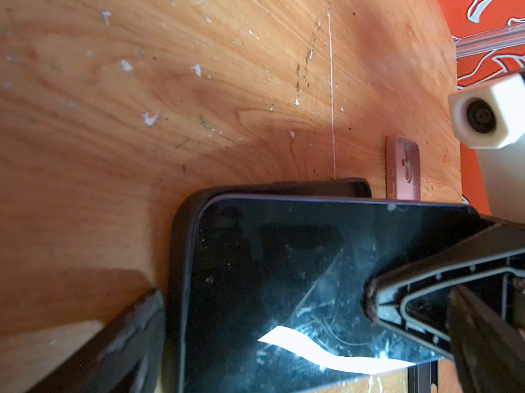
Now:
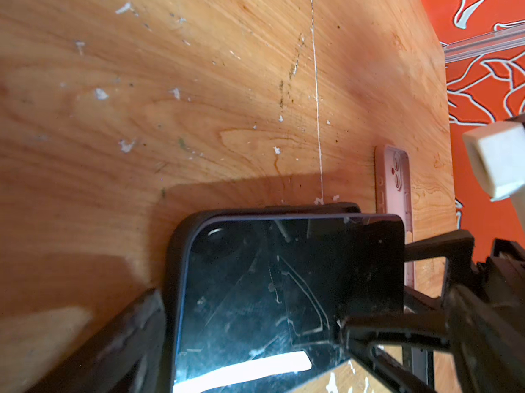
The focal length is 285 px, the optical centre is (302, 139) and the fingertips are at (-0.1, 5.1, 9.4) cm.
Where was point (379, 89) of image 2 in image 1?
[391, 79]
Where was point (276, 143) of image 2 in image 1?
[291, 126]
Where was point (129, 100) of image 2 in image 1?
[153, 74]
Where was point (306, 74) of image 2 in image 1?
[322, 60]
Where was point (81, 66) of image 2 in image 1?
[107, 36]
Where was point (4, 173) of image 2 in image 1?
[34, 137]
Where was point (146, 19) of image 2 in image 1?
out of view
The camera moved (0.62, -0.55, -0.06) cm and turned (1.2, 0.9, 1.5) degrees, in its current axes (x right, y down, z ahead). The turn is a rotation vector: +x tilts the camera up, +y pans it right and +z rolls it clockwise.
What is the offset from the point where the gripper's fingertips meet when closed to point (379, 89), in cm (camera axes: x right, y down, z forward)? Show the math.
Same point in image 1: (391, 79)
Lens distortion: small
Corrected for the turn = (391, 79) rotated by (-1.2, -0.9, -1.5) degrees = (384, 83)
Shift in y = 83 - 89 = -6 px, too small to triangulate
Estimated depth: about 31.0 cm
Right of the camera: about 8.4 cm
Down from the camera: about -5.1 cm
Offset = (right, down, depth) - fingertips = (8.4, -5.1, 31.0) - (-0.1, 5.1, 9.4) = (8.5, -10.2, 21.6) cm
Would the fingertips close on that exact spot? no
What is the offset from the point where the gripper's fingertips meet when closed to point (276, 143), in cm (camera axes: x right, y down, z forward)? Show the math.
Same point in image 1: (291, 126)
Lens distortion: small, but non-square pixels can throw off triangulation
Estimated depth: about 16.4 cm
Right of the camera = (x - centre x) * depth / focal length = (276 - 302) * 16.4 / 285 = -1.5 cm
Down from the camera = (y - centre y) * depth / focal length = (143 - 139) * 16.4 / 285 = 0.2 cm
Offset = (right, down, depth) - fingertips = (-1.5, 0.2, 16.4) - (-0.1, 5.1, 9.4) = (-1.4, -4.9, 7.0) cm
Would the fingertips close on that exact spot? no
